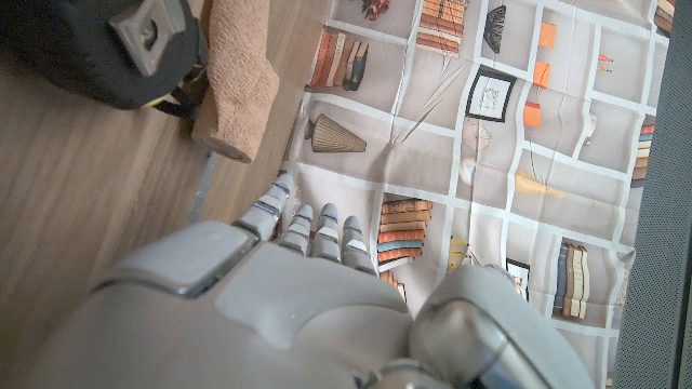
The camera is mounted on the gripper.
Guess how far the point at (149, 201) is from the lens. Give it in meters. About 0.172 metres.
Give me the range from the camera to the black tape measure at (109, 49). Give it in meters. About 0.087 metres.
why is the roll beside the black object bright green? it isn't green, it's tan
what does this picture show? a grey robot hand over a wrinkled sheet with a bookshelf print, with a tan roll and a black clipped object lying nearby on a wood-look surface.
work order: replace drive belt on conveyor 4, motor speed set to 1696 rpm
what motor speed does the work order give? 1696 rpm
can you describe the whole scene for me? a grey robotic hand reaches over a wood-look surface and a creased sheet printed with white shelves holding books and ornaments. at the upper left there's a black object with a metal clip, next to a tan, rough-textured roll. a dark grey perforated surface runs along the right side.
The point at (164, 101) — depth? Give it in meters. About 0.137 metres.
Work out how far the point at (149, 160) is from the point at (164, 101). Give it in meters. About 0.046 metres.
